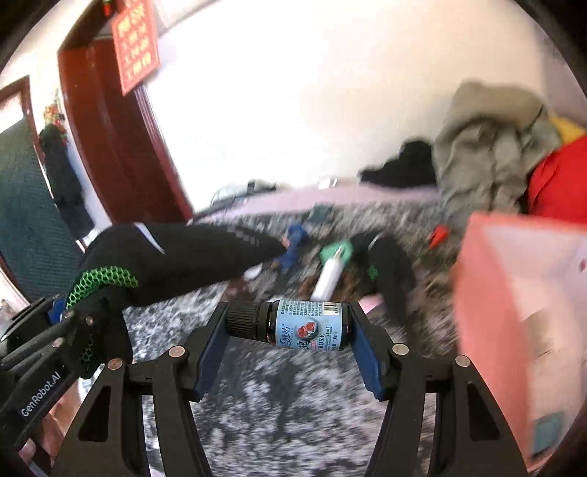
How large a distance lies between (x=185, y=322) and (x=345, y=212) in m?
0.444

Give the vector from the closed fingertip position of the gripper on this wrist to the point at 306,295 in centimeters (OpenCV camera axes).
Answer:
(2.9, 4.3, 25.1)

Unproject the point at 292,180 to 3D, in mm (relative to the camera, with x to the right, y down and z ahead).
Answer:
(14, -260, 838)

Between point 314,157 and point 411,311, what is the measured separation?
62.9cm

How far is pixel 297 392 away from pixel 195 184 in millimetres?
982

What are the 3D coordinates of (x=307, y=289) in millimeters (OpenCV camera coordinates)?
(33, 70, 391)

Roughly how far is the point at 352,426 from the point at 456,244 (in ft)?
1.269

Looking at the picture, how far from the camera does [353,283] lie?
349mm

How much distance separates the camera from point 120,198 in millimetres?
1402

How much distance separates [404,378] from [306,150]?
79.1cm

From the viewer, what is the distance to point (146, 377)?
6.0cm

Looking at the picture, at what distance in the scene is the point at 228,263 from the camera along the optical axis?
127 mm

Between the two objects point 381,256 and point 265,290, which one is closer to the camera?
point 381,256

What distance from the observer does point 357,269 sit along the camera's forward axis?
373mm

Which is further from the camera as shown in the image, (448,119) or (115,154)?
(115,154)

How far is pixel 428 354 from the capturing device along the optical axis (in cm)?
23.5

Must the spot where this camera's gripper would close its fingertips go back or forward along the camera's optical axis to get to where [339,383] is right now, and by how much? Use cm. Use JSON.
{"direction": "forward", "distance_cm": 11.6}

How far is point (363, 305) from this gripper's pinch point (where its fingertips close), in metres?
0.225

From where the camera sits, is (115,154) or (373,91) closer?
(373,91)

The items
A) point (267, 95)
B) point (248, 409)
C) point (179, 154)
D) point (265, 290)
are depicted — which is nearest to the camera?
point (248, 409)

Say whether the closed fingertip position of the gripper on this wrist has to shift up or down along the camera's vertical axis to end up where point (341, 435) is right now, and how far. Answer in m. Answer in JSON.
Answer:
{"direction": "down", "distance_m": 0.177}

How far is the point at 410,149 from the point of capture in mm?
601

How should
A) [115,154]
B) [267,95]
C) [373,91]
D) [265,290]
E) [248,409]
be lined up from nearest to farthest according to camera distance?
1. [248,409]
2. [265,290]
3. [373,91]
4. [267,95]
5. [115,154]

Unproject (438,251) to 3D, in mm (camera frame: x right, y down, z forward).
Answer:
(293, 4, 373)

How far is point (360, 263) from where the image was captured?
1.258ft

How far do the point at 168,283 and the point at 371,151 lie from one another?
2.465 feet

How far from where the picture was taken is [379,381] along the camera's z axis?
6.2 cm
